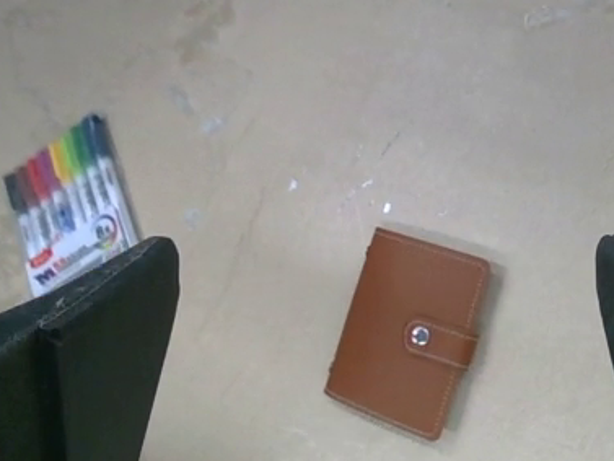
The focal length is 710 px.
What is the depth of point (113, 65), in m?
0.562
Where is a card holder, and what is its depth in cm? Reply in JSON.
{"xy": [406, 346], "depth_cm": 40.0}
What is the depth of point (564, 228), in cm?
39.9
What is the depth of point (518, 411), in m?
0.388
